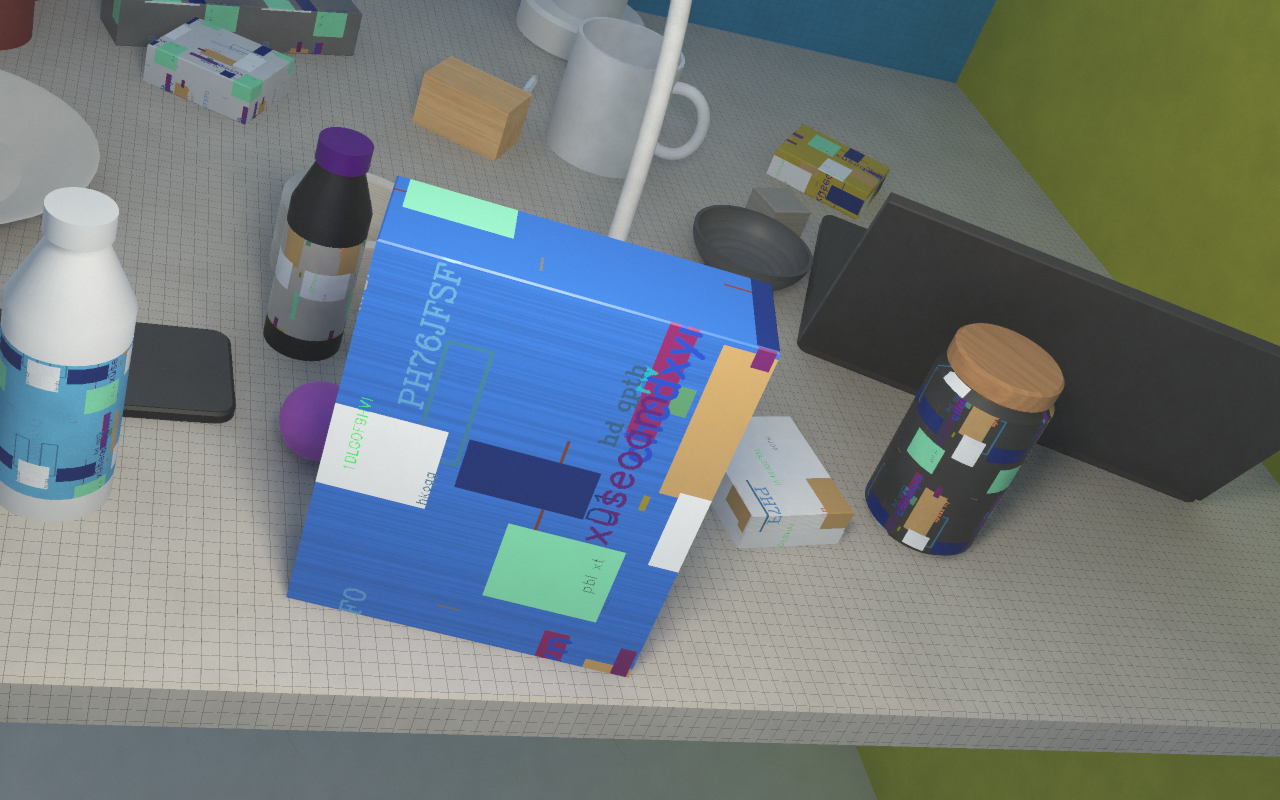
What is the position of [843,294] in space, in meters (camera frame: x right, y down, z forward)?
(0.135, -0.070, 0.948)

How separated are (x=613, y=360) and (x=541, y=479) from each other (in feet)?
0.24

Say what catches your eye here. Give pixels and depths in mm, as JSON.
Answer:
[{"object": "mug", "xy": [613, 98], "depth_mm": 1100}]

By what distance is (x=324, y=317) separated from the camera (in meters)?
0.82

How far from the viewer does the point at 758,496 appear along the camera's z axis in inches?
32.62

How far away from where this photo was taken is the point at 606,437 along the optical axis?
630mm

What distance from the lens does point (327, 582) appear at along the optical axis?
683mm

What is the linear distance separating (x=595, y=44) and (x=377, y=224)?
0.30 metres

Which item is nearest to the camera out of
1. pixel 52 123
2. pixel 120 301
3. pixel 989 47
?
pixel 120 301

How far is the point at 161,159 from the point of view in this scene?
0.95m

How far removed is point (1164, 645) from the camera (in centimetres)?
88.9

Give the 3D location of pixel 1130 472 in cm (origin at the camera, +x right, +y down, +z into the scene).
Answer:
(35.1, 5.2, 102.5)

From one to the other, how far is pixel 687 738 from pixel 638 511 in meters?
0.15

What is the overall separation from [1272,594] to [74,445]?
76.8 cm

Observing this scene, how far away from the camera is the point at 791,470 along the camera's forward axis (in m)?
0.86

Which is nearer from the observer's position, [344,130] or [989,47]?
[344,130]

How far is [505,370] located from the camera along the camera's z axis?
1.998 feet

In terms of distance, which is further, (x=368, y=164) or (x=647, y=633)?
(x=368, y=164)
